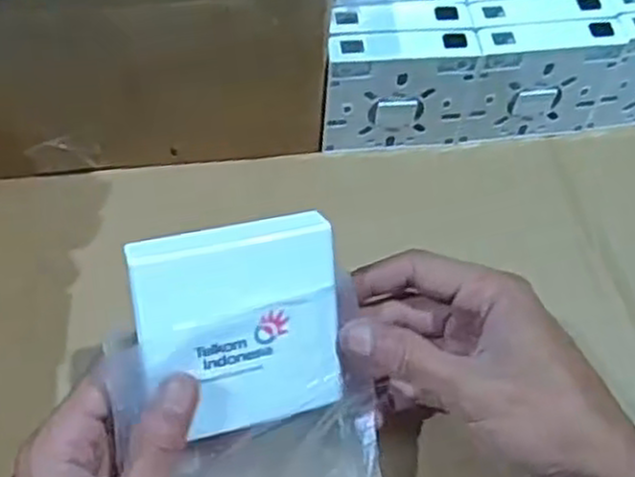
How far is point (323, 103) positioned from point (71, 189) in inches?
6.46

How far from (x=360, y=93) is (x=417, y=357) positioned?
17.4 centimetres

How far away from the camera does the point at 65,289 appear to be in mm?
429

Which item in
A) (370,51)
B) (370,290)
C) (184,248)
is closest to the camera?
(184,248)

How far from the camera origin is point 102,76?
0.391 m

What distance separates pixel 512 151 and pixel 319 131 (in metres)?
0.127

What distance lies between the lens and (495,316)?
1.101 feet

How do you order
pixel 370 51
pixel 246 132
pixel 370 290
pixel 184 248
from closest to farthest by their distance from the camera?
pixel 184 248
pixel 370 290
pixel 370 51
pixel 246 132

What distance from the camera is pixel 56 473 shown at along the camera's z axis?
0.305 metres

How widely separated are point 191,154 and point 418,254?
17.3 cm

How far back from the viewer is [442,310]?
14.47 inches

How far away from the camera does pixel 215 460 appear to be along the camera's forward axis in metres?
0.353

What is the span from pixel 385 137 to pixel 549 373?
204mm

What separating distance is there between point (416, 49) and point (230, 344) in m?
0.199

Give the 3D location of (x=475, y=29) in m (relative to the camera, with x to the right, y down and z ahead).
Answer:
(0.090, -0.120, 0.422)

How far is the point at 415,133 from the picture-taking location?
47.4cm

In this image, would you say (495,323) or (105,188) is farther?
(105,188)

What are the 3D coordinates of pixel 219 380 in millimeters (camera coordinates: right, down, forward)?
(-42, 59, 327)

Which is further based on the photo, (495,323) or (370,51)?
(370,51)

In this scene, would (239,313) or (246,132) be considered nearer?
(239,313)

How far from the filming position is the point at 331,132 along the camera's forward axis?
46.8cm

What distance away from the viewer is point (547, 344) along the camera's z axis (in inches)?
12.92

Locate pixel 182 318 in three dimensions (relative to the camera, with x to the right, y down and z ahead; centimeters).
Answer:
(-5.4, 3.1, 30.9)
